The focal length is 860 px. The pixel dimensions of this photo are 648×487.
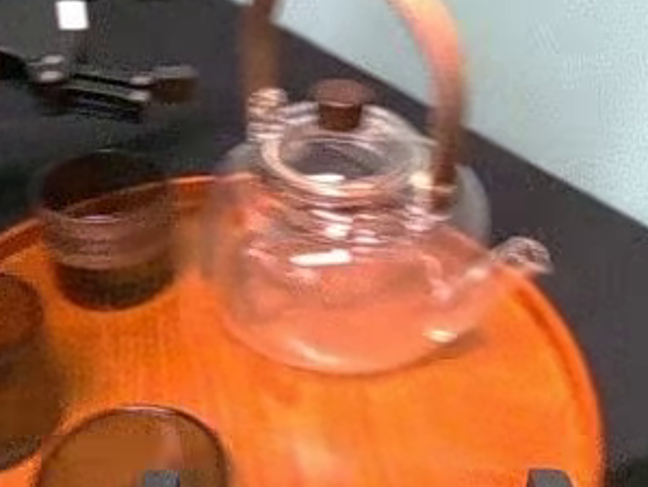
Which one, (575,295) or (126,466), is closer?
(126,466)

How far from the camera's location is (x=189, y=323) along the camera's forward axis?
436mm

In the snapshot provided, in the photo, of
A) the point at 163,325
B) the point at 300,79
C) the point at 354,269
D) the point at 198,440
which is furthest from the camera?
the point at 300,79

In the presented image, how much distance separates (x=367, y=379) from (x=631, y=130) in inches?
9.68

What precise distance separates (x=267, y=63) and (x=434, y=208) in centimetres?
11.8

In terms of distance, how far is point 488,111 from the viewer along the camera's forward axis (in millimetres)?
618

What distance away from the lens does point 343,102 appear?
378mm

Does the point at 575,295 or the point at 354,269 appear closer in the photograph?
the point at 354,269

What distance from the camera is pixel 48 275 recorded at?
0.464 meters

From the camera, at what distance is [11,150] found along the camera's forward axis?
0.583 meters

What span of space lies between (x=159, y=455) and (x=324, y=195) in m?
0.131

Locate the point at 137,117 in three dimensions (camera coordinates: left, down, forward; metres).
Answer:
(0.093, -0.063, 0.425)

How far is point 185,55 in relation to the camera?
0.714m

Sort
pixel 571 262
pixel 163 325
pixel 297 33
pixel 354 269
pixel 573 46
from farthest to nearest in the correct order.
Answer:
pixel 297 33
pixel 573 46
pixel 571 262
pixel 163 325
pixel 354 269

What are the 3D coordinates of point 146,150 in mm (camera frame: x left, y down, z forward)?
(122, -64, 584)

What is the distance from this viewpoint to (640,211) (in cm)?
53.6

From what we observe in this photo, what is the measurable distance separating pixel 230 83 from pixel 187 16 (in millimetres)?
150

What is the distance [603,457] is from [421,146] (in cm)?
15.7

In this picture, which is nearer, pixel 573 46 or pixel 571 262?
pixel 571 262

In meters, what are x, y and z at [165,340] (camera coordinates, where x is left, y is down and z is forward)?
(0.079, 0.049, 0.425)

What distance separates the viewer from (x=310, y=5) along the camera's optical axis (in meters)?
0.758

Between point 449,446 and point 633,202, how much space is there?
0.813ft

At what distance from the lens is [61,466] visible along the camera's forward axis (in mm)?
288
